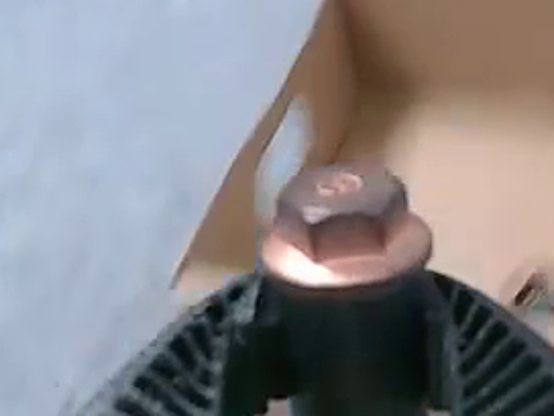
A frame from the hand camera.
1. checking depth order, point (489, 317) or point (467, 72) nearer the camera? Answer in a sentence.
Of point (489, 317) and point (467, 72), nearest the camera position is point (489, 317).
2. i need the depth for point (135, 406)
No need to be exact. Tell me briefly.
Looking through the camera, point (135, 406) is about 10 centimeters away.
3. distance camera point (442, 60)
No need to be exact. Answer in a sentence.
The estimated depth of point (442, 60) from the camera is 40 centimeters.
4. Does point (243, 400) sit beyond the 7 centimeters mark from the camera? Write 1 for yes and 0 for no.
1
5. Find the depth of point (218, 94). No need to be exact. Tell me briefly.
Point (218, 94) is at a depth of 44 centimeters.
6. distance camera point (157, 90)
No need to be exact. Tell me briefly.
The camera sees point (157, 90) at a depth of 45 centimeters.
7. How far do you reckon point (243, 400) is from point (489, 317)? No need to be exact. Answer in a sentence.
A straight line from point (243, 400) to point (489, 317) would be 3 centimeters long.
